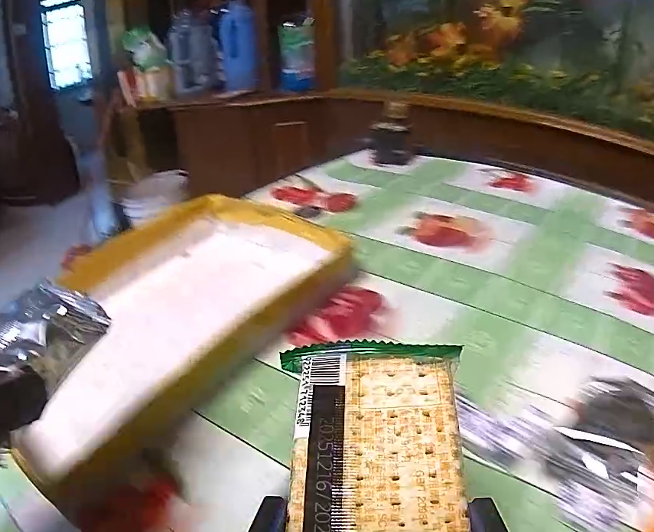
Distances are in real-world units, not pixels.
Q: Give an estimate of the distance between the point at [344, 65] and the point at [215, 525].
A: about 155.4 cm
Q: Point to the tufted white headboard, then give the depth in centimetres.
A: The camera can't see the tufted white headboard from here.
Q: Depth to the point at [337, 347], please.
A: about 14.8 cm
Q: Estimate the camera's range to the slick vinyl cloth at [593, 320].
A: about 33.7 cm
